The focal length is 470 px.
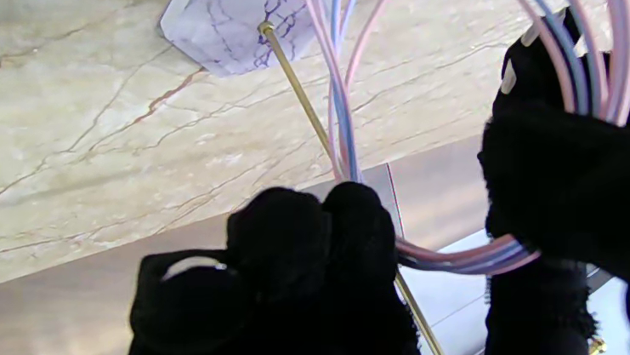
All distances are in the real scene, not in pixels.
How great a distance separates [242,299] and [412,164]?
0.635 metres

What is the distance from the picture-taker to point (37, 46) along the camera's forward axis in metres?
0.247

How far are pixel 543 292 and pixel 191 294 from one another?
7.7cm

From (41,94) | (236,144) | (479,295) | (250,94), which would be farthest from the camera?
(479,295)

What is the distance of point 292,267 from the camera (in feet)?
0.266

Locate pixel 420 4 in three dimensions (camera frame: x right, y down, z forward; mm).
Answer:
(79, -128, 336)

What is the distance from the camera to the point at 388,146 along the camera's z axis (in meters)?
0.569

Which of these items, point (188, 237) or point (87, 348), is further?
point (188, 237)

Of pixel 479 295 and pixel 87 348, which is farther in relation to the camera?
pixel 479 295

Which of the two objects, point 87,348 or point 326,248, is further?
point 87,348

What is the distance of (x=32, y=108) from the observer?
0.928ft

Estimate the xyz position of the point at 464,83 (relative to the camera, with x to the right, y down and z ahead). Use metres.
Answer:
(0.167, -0.105, 0.497)

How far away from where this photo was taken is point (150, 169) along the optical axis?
38.9 cm

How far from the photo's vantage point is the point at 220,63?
0.935 feet

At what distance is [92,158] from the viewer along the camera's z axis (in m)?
0.345

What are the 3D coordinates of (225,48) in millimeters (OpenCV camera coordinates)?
(-48, -72, 274)

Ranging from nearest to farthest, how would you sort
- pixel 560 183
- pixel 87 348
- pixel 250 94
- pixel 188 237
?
pixel 560 183 → pixel 250 94 → pixel 87 348 → pixel 188 237

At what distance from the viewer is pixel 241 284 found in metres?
0.080

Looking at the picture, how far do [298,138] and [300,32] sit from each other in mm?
167

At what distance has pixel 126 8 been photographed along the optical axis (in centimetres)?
24.6

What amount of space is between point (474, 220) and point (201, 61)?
53.4 centimetres

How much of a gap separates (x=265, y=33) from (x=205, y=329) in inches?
8.58

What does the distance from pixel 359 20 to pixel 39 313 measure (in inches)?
15.66
